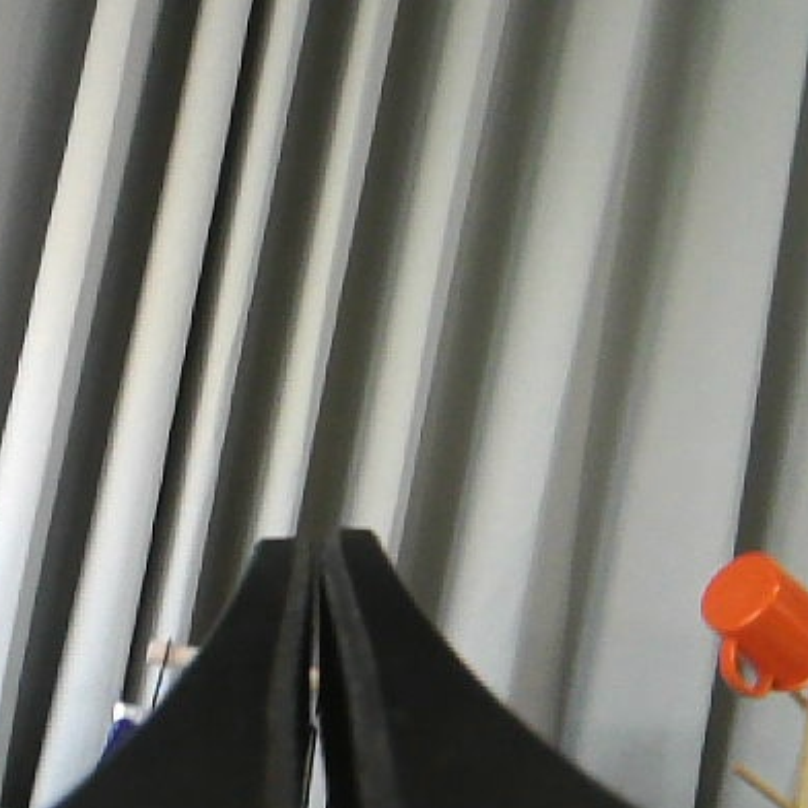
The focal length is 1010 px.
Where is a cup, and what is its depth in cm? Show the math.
Position in the image: (778, 631)
Opposite edges: (727, 682), (800, 584)
Size in the image = sqrt((800 - 727)**2 + (682 - 584)**2) = 122 px
True size ~ 8.8 cm
Distance from the camera = focal length * true size / size in the image = 1010 * 8.8 / 122 = 72.9 cm
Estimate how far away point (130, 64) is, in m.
0.82
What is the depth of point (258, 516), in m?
0.83
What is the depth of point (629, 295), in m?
0.89
